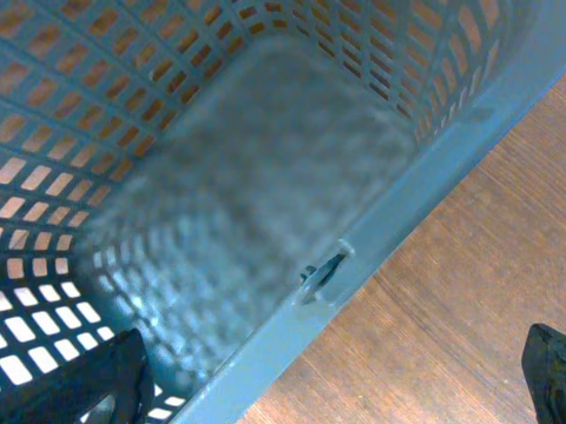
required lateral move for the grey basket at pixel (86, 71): left
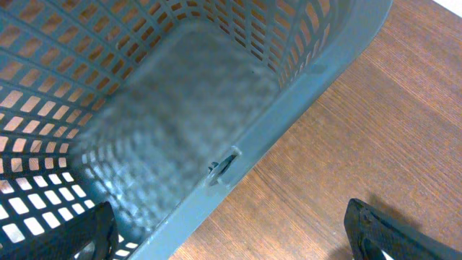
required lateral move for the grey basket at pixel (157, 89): left
